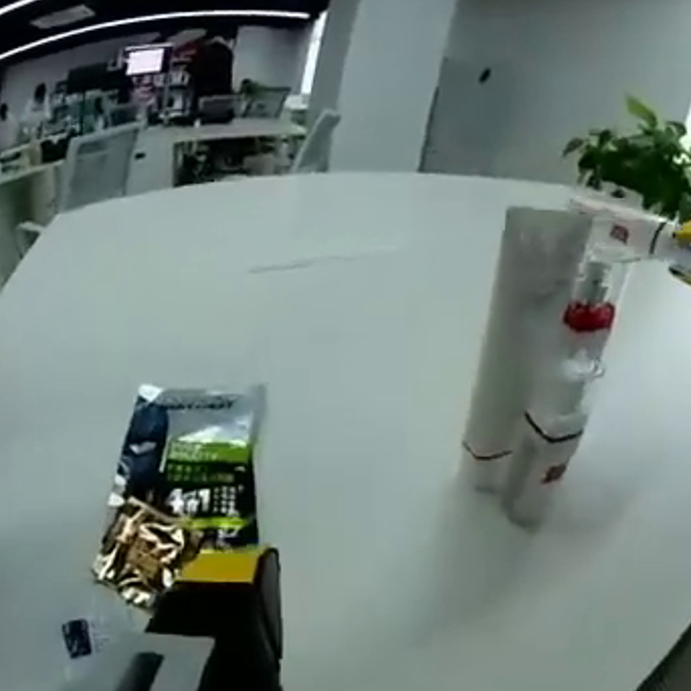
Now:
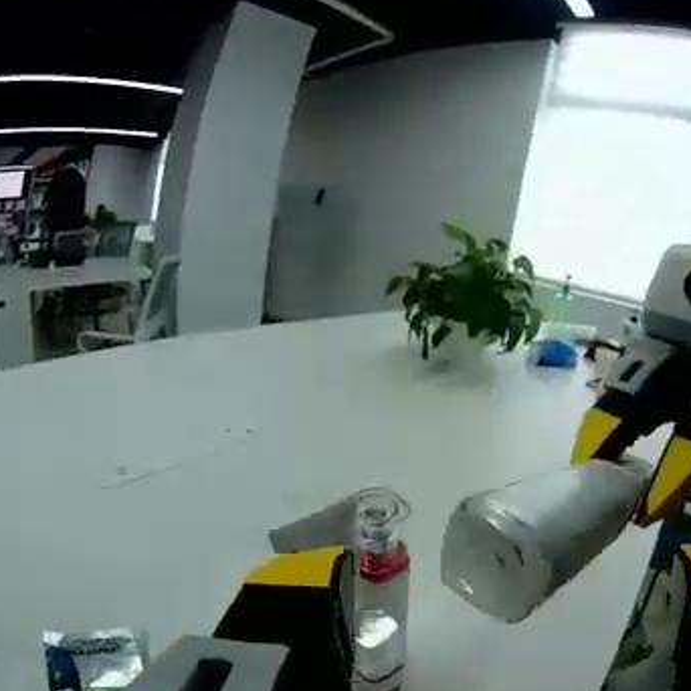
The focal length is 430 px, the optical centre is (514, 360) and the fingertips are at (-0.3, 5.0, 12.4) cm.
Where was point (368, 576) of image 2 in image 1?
[572, 323]
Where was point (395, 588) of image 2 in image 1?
[592, 343]
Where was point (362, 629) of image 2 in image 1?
[563, 364]
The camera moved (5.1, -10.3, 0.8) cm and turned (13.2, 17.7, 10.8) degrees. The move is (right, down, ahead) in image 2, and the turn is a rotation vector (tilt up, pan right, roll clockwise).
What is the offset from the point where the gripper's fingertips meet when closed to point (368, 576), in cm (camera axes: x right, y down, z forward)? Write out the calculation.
In image 1: (572, 323)
Lens distortion: too large to triangulate
Estimated depth ≈ 24.1 cm
Right of the camera ≈ -9.5 cm
Down from the camera ≈ 14.0 cm
From the fingertips = (right, down, depth) - fingertips = (-9.5, 14.0, 24.1) - (-0.3, 5.0, 12.4) = (-9.2, 9.0, 11.7) cm
Between the fingers? no
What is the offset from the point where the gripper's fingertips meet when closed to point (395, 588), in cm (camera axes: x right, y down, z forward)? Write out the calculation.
In image 1: (592, 343)
Lens distortion: too large to triangulate
Estimated depth ≈ 25.6 cm
Right of the camera ≈ -8.2 cm
Down from the camera ≈ 15.7 cm
From the fingertips = (right, down, depth) - fingertips = (-8.2, 15.7, 25.6) - (-0.3, 5.0, 12.4) = (-7.9, 10.7, 13.2) cm
Between the fingers? no
